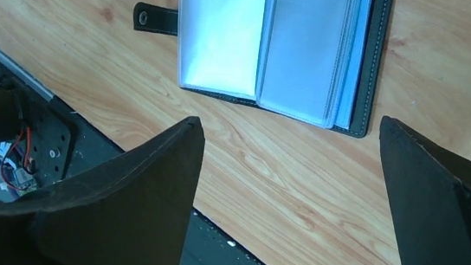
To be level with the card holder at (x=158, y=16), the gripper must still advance 14.4 centimeters.
